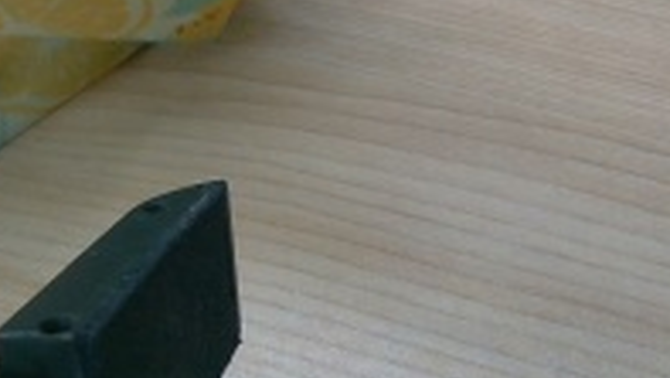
**Question:** Compute the depth of the surface at (528, 148) in camera coordinates. I need it in cm.
**Answer:** 18.6 cm

**Question:** The surface at (372, 362) is less than 9 cm from camera, true? Answer yes or no.
**Answer:** no

**Question:** Do you think the surface at (464, 90) or the surface at (130, 267) is closer to the camera?
**Answer:** the surface at (130, 267)

**Question:** Depth of the surface at (355, 49) from the viewer in cm?
**Answer:** 21.8 cm

